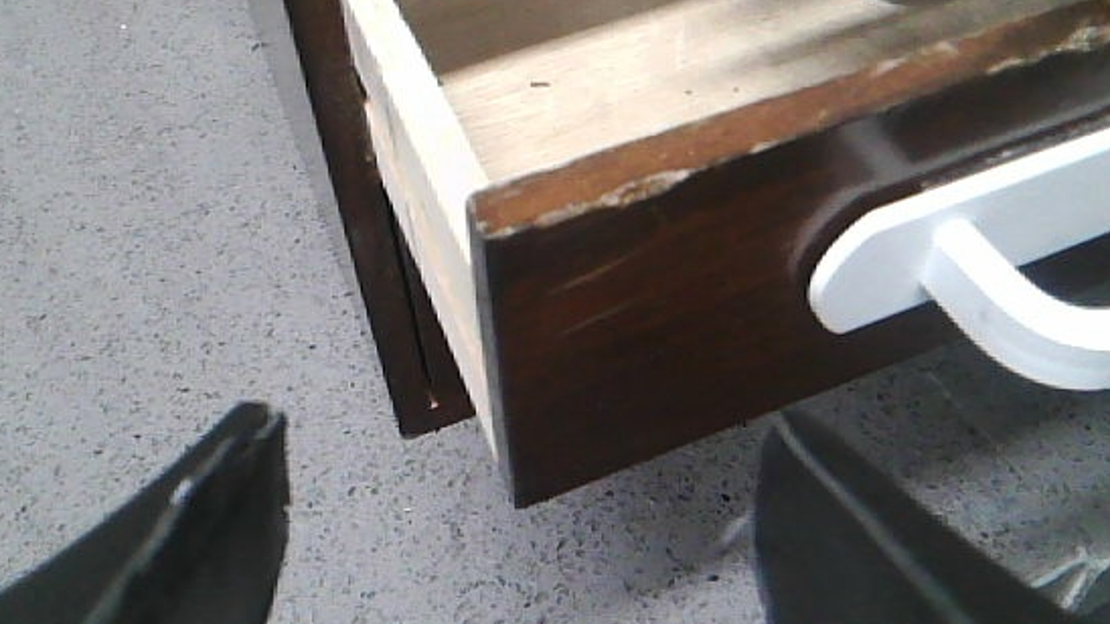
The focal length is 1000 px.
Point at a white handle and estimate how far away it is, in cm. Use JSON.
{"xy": [950, 244], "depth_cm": 16.2}
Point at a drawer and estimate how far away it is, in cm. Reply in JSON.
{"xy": [630, 100], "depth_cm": 27.1}
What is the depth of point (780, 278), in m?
0.164
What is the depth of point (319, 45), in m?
0.216
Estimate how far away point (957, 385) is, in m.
0.329
